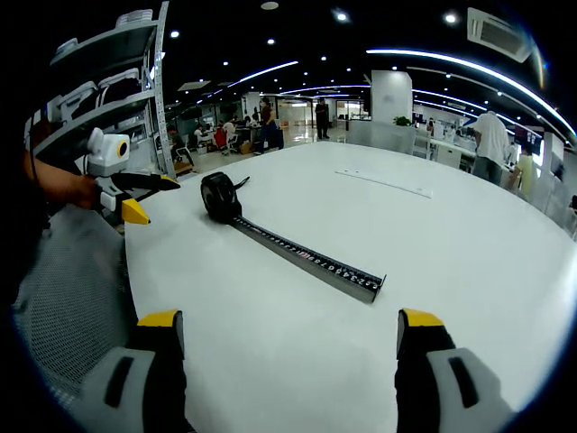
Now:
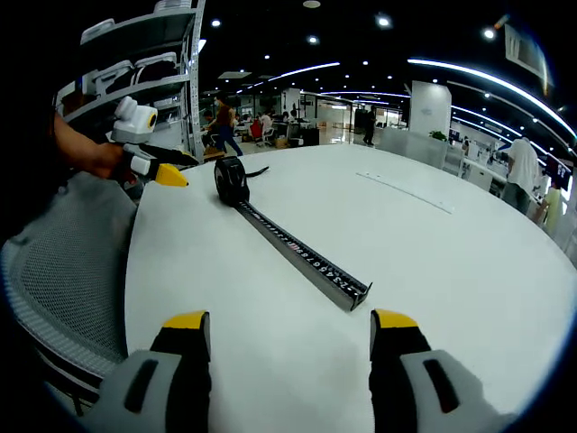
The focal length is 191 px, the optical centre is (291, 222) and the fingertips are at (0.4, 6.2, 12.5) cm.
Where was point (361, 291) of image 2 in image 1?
[377, 283]
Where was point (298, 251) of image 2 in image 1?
[310, 258]
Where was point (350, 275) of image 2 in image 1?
[364, 272]
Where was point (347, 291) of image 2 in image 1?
[366, 287]
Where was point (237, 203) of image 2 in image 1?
[232, 219]
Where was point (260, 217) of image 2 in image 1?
[260, 231]
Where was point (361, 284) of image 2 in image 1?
[376, 277]
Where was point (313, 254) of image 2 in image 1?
[325, 259]
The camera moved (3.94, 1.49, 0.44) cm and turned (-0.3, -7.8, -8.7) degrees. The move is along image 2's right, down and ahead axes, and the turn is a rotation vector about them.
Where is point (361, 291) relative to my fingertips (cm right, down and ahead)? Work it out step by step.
Match in image 1: (377, 283)
Lens distortion: too large to triangulate
Depth: about 16.9 cm
Right of the camera: about 6.7 cm
Down from the camera: about 6.6 cm
Offset = (right, down, depth) - fingertips = (6.7, 6.6, 16.9) - (0.4, 6.2, 12.5) = (6.3, 0.4, 4.4) cm
Would the fingertips close on that exact spot? no
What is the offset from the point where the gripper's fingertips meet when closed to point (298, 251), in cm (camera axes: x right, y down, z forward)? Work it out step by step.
Match in image 1: (310, 258)
Lens distortion: small
With the camera's turn undone = (310, 258) rotated by (0.3, 7.8, 8.7) degrees = (331, 262)
Disparity in x = 331 - 298 = 33 px
Pixels from centre = 331 - 291 = 40 px
Depth = (focal length * move right - pixels from centre * move ahead) / disparity = (191 * 3.94 - 40 * 0.44) / 33 = (752.54 - 17.6) / 33 = 734.94 / 33 = 22.3 cm
Right of the camera = (x - centre x) * depth / focal length = (298 - 291) * 22.3 / 191 = 0.8 cm
Down from the camera = (y - centre y) * depth / focal length = (251 - 222) * 22.3 / 191 = 3.4 cm
Offset = (right, down, depth) - fingertips = (0.8, 3.4, 22.3) - (0.4, 6.2, 12.5) = (0.4, -2.8, 9.8) cm
Would the fingertips close on that exact spot? no
